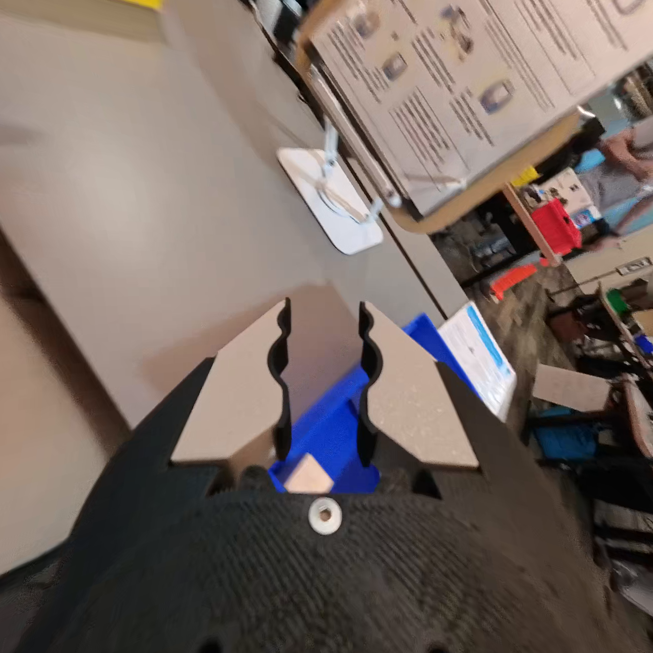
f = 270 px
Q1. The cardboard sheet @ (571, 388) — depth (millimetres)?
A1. Its depth is about 2152 millimetres.

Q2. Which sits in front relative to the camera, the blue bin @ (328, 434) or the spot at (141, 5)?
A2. The blue bin @ (328, 434).

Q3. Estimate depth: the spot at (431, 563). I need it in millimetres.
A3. Its depth is about 44 millimetres.

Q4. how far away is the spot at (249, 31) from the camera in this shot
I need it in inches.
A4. Approximately 23 inches.

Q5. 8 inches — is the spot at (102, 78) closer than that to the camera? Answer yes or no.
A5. no

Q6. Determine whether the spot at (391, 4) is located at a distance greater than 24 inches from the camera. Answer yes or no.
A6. no

